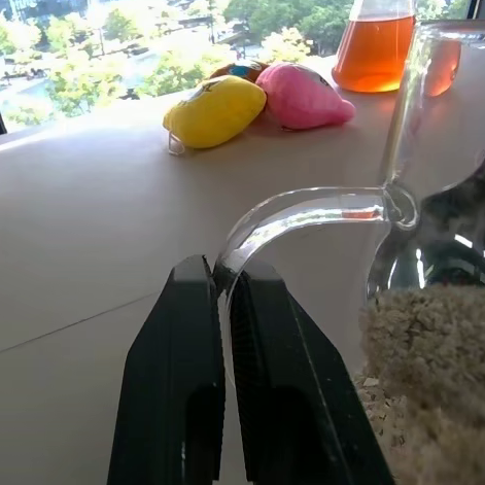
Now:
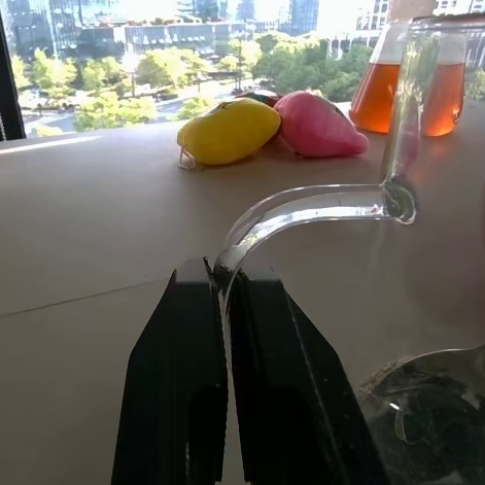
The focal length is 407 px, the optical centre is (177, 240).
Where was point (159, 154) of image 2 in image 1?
[146, 140]
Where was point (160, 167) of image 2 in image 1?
[150, 155]
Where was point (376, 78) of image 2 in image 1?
[357, 36]
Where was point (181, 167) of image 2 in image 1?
[171, 153]
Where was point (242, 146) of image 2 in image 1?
[230, 127]
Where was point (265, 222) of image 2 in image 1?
moved
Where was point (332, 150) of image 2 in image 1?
[318, 121]
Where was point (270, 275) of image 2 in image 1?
on the gripper
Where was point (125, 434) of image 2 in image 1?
on the gripper
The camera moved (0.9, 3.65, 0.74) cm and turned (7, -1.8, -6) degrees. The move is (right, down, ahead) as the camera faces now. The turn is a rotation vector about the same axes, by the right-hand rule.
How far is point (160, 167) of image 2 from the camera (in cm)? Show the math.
In image 1: (150, 155)
Lens distortion: small
Corrected for the turn = (150, 155) rotated by (-7, 1.8, 6) degrees = (169, 204)
Parallax in y = 204 - 167 = 37 px
Pixels from centre = 204 - 240 = -36 px
Depth = (focal length × move down - pixels from centre × move ahead) / parallax = (407 × 3.65 - (-36) × 0.74) / 37 = (1485.55 - (-26.64)) / 37 = 1512.19 / 37 = 40.9 cm
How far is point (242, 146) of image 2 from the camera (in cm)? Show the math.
In image 1: (230, 127)
Lens distortion: small
Corrected for the turn = (230, 127) rotated by (-7, 1.8, 6) degrees = (250, 185)
Parallax in y = 185 - 146 = 39 px
Pixels from centre = 185 - 240 = -55 px
Depth = (focal length × move down - pixels from centre × move ahead) / parallax = (407 × 3.65 - (-55) × 0.74) / 39 = (1485.55 - (-40.7)) / 39 = 1526.25 / 39 = 39.1 cm
